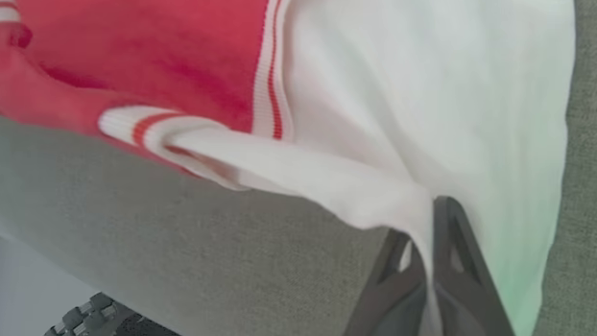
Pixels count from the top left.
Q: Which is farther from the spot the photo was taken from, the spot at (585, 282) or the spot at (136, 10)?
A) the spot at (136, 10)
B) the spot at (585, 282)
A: A)
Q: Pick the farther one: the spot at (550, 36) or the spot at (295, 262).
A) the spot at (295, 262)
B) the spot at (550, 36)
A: A)
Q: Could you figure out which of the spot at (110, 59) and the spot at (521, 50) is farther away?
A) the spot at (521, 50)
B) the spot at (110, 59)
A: B)
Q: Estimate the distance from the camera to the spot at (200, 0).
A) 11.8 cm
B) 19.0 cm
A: B)
